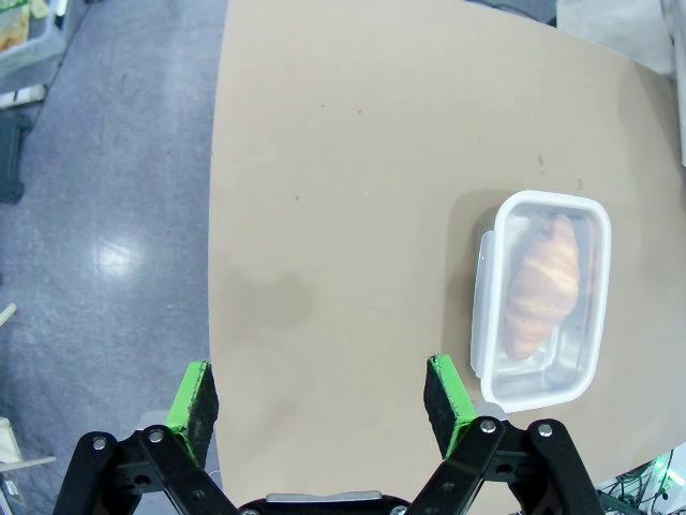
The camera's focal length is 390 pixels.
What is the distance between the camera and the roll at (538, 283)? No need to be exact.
0.36 m
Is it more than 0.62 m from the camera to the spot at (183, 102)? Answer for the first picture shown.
Yes
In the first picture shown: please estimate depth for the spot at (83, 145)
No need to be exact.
1.09 m
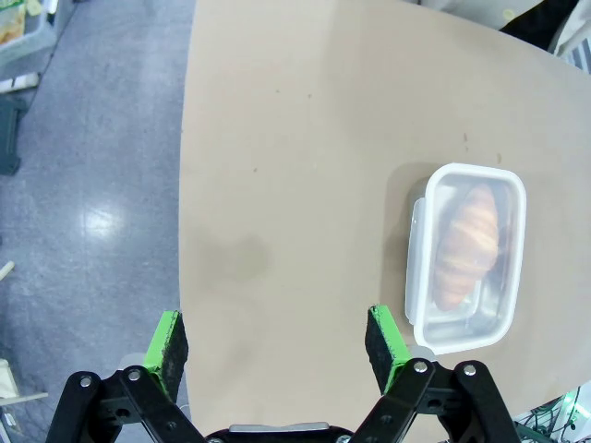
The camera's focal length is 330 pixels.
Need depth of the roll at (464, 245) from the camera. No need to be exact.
0.36 m
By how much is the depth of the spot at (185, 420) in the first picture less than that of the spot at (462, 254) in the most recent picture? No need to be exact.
0.26 m
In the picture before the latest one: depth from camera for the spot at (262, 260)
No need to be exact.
0.33 m
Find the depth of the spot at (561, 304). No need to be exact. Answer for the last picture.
0.39 m
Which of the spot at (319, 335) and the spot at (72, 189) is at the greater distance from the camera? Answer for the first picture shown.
The spot at (72, 189)
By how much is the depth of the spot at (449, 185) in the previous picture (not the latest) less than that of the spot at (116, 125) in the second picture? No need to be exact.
0.77 m
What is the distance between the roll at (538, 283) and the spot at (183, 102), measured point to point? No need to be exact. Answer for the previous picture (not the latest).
1.15 m
